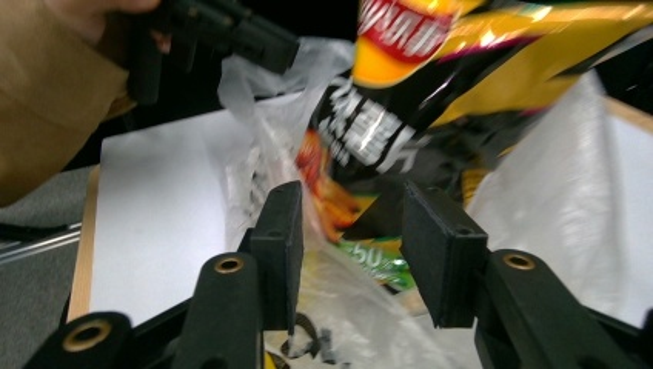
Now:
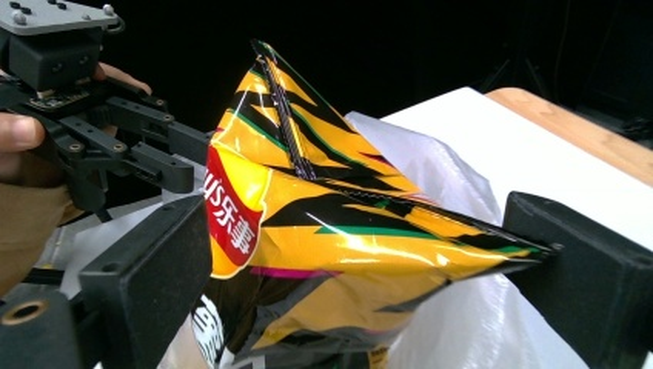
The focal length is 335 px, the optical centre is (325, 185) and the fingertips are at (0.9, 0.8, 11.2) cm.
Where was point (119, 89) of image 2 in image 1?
out of view
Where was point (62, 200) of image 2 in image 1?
[122, 87]
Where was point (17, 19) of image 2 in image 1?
out of view
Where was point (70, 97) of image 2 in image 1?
out of view
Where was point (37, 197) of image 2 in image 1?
[110, 73]
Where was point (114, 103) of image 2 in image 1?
out of view
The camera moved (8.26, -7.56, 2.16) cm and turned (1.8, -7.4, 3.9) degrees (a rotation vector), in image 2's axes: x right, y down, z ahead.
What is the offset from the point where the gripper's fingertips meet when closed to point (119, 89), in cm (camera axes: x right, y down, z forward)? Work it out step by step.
In image 1: out of view, so can't triangulate
Depth by eye ≈ 22.9 cm
Right of the camera = (x - centre x) · depth / focal length = (119 - 325) · 22.9 / 335 = -14.1 cm
Down from the camera = (y - centre y) · depth / focal length = (89 - 185) · 22.9 / 335 = -6.6 cm
From the fingertips = (right, down, depth) - fingertips = (-14.1, -6.6, 22.9) - (0.9, 0.8, 11.2) = (-15.0, -7.4, 11.7) cm
If I closed now, would that point be between the fingertips? no
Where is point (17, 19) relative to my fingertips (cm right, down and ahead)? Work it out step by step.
In image 1: out of view, so can't triangulate
Depth by eye ≈ 16.4 cm
Right of the camera = (x - centre x) · depth / focal length = (17 - 325) · 16.4 / 335 = -15.1 cm
Down from the camera = (y - centre y) · depth / focal length = (19 - 185) · 16.4 / 335 = -8.1 cm
From the fingertips = (right, down, depth) - fingertips = (-15.1, -8.1, 16.4) - (0.9, 0.8, 11.2) = (-16.0, -8.9, 5.2) cm
If I closed now, would that point be between the fingertips? no
